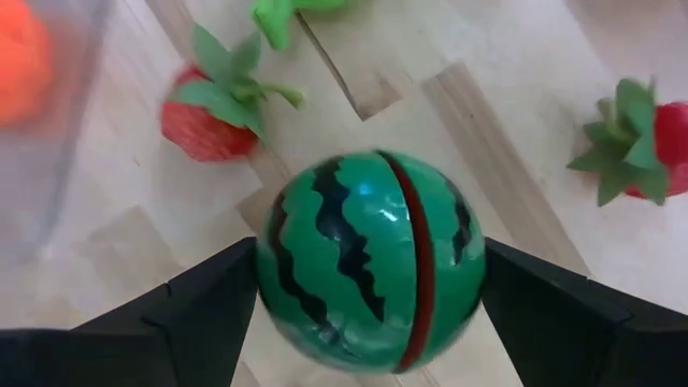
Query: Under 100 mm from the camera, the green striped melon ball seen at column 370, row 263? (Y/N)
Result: Y
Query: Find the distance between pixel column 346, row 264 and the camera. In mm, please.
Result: 79 mm
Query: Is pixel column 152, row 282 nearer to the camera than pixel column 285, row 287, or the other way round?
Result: pixel column 285, row 287
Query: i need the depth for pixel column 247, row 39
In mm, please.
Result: 124 mm
